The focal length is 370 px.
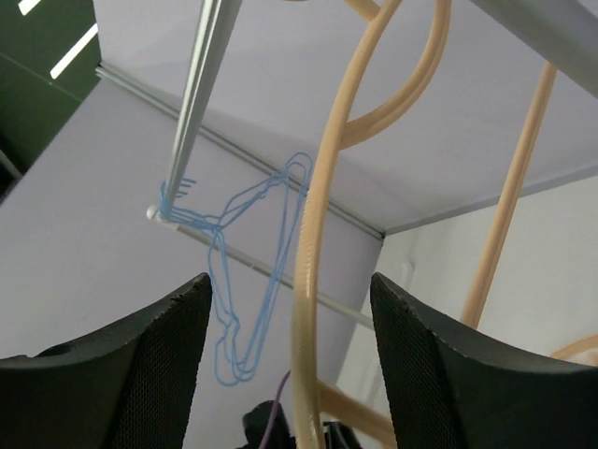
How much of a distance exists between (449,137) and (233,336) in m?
0.705

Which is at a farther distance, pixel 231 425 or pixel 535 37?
pixel 231 425

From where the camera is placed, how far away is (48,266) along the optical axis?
829 mm

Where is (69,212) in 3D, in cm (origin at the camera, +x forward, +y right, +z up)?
(86.5, -54.7, 3.5)

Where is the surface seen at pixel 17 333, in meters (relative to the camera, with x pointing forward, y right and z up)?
(0.785, -0.611, -0.230)

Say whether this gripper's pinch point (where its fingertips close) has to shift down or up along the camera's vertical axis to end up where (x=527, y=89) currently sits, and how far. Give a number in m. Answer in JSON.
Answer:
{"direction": "up", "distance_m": 0.235}

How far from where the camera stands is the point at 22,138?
2195 mm

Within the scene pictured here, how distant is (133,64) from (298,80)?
1.456ft

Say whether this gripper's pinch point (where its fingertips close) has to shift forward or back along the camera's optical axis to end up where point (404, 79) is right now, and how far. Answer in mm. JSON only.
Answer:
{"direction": "forward", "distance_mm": 489}

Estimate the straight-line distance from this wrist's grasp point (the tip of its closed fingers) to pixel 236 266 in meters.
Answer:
0.881

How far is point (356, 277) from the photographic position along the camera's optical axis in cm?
115.3

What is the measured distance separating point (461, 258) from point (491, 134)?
28.0 centimetres

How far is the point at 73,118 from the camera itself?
905 mm

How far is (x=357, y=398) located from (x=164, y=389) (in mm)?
858

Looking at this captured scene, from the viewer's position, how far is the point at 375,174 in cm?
92.7

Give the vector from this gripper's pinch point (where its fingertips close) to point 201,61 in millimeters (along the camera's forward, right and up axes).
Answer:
(88, -60, 129)

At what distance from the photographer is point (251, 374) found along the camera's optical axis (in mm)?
965

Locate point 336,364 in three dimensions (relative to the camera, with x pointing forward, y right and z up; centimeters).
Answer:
(105.9, 11.0, -39.6)

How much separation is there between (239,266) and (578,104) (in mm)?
806

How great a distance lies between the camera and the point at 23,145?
90.88 inches

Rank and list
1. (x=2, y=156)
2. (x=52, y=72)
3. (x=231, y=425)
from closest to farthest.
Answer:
(x=231, y=425) < (x=52, y=72) < (x=2, y=156)

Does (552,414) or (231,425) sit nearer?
(552,414)

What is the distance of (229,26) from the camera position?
20.8 centimetres

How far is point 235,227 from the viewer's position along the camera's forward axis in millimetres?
1027

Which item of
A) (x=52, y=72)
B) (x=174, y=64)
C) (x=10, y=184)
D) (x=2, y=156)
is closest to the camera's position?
(x=174, y=64)

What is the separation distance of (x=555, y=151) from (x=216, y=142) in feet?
2.637

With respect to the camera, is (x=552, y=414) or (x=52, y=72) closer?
(x=552, y=414)
